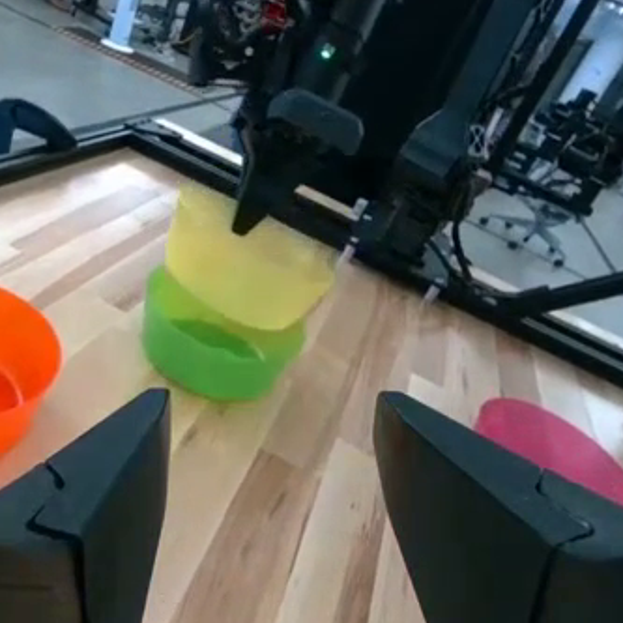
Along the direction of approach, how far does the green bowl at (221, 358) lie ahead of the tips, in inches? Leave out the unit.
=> 10.2
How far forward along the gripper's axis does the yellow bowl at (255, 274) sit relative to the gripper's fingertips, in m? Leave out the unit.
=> 0.269
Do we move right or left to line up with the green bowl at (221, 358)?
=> left
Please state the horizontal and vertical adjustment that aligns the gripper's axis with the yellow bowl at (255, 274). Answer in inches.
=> 0.2 to the right; 1.9 down
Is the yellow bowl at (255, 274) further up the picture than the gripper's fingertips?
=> yes
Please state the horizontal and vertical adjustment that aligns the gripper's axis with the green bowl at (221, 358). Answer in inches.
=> 0.6 to the left; 4.0 down
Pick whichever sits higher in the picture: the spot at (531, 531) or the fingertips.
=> the fingertips
